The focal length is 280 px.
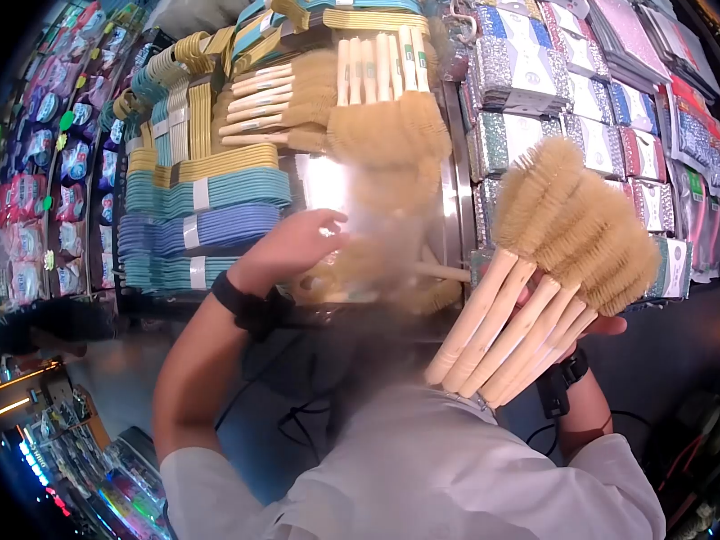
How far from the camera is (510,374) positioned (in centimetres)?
21.9

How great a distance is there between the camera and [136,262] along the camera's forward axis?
0.41 m

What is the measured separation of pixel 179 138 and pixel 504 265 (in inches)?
25.20

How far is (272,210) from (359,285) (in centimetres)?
21.1

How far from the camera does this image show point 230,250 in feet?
1.52

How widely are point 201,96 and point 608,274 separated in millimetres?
715

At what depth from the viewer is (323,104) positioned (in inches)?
16.37

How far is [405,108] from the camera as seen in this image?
1.203ft

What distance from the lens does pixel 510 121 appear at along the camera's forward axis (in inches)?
11.75

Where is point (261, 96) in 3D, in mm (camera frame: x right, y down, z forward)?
(-198, -335, 437)

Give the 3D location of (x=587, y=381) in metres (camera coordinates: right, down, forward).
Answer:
(0.277, 0.140, 0.233)

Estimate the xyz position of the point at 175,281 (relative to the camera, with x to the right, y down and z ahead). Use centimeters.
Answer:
(-34.8, 2.1, 43.7)

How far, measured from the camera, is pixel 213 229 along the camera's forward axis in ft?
1.45

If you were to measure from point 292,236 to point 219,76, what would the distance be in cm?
53.4

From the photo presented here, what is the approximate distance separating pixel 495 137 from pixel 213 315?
402 millimetres

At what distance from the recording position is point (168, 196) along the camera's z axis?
1.348 ft

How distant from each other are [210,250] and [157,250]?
119 mm

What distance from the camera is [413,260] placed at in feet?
1.46
